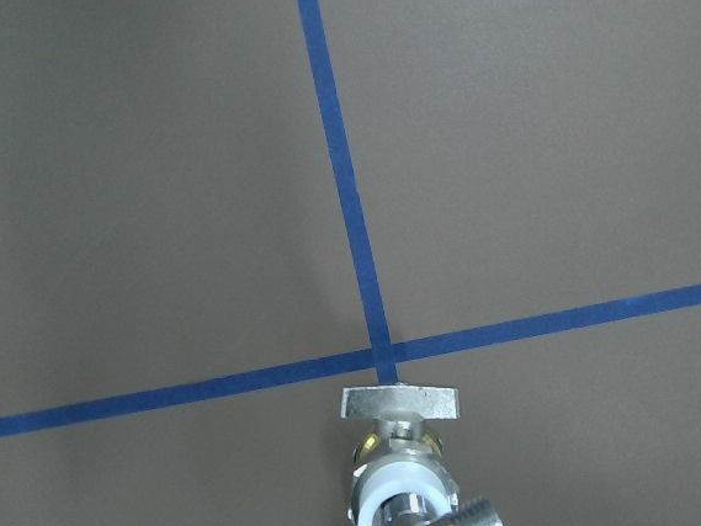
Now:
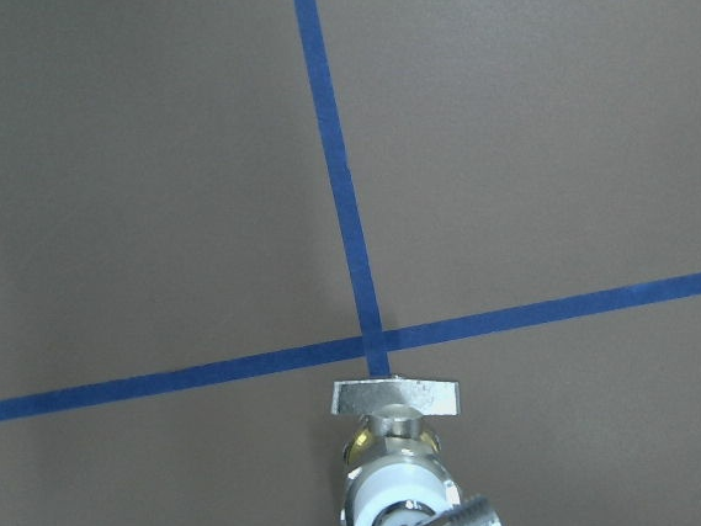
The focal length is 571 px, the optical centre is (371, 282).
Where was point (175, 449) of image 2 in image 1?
[197, 455]
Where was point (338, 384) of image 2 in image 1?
[346, 391]
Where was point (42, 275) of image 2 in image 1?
[73, 294]
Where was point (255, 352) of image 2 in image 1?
[272, 365]
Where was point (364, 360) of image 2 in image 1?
[373, 371]
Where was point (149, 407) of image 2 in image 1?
[173, 416]
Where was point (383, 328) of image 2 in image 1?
[392, 341]
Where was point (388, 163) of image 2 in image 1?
[395, 186]
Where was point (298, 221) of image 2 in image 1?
[311, 241]
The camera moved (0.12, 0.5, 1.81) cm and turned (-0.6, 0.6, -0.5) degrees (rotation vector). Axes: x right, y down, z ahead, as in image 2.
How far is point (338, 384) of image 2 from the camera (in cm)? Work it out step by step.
In image 1: (346, 391)
Lens distortion: small
Without the rotation = (346, 391) rotated by (0.6, -0.6, 0.5) degrees = (339, 385)
Disparity in x = 339 - 338 = 1 px, too small to triangulate
Depth by eye ≈ 22.3 cm
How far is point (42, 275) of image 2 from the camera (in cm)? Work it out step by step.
In image 1: (73, 294)
Lens distortion: small
Without the rotation = (73, 294) rotated by (0.6, -0.6, 0.5) degrees = (65, 285)
Disparity in x = 65 - 42 = 23 px
Pixels from centre = 65 - 371 = -306 px
Depth = (focal length × move right - pixels from centre × move ahead) / disparity = (571 × 0.12 - (-306) × 1.81) / 23 = (68.52 - (-553.86)) / 23 = 622.38 / 23 = 27.1 cm
